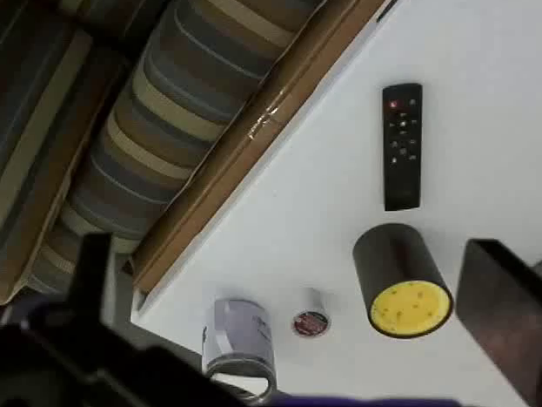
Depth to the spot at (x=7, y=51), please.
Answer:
approximately 76.7 cm
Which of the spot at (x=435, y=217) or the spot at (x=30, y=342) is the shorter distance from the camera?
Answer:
the spot at (x=30, y=342)
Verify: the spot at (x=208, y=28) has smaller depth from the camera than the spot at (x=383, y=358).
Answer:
yep
